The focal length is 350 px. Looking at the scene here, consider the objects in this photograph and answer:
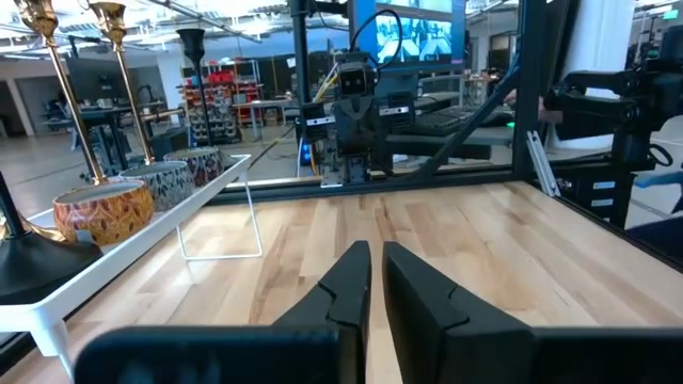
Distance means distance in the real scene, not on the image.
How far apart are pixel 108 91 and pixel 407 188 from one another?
2.811m

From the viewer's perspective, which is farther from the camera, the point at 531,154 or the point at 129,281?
the point at 531,154

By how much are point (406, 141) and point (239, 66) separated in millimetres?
3168

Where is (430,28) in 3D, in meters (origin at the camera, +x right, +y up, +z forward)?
(0.253, 0.488, 1.006)

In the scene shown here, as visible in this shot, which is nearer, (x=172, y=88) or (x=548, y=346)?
(x=548, y=346)

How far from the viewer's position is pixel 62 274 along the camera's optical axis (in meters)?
0.199

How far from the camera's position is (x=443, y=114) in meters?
0.935

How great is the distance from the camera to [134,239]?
0.245 metres

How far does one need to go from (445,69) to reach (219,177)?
91.6cm

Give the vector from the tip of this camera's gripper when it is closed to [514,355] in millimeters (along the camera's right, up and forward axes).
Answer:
(9, 1, -71)

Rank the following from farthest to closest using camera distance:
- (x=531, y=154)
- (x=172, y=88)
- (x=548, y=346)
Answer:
1. (x=172, y=88)
2. (x=531, y=154)
3. (x=548, y=346)

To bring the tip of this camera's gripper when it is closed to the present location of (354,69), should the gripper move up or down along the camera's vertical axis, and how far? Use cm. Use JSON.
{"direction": "up", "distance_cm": 22.6}

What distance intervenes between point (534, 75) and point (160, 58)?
11.931 feet

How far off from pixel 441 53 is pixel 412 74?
5.60 inches

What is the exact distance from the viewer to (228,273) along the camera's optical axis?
0.508m

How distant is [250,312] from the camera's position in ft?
1.363

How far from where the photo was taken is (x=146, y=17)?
128.18 inches

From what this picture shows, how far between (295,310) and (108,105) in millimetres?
3234

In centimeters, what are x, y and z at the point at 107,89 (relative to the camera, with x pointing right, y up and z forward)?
(-182.8, 81.6, 263.9)

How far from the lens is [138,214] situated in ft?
0.857

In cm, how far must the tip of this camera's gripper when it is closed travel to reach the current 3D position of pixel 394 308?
2.3

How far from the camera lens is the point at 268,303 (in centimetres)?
42.9

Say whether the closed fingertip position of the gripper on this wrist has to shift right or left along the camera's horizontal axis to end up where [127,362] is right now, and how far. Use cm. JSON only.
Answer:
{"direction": "left", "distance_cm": 3.3}

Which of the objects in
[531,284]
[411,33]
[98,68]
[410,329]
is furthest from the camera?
[98,68]

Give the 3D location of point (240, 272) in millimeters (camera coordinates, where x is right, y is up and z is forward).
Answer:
(-152, -115, 508)

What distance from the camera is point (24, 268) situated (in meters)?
0.192
